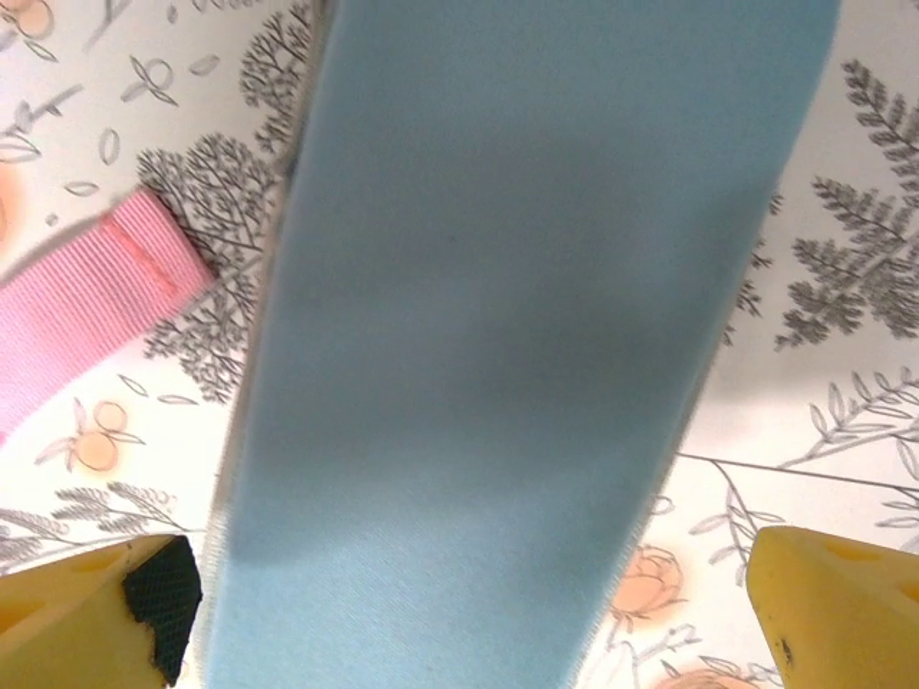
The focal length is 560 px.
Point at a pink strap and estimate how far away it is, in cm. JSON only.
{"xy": [129, 273], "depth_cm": 13.0}
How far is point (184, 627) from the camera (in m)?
0.09
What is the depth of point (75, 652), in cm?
6.7
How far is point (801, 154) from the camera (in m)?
0.11
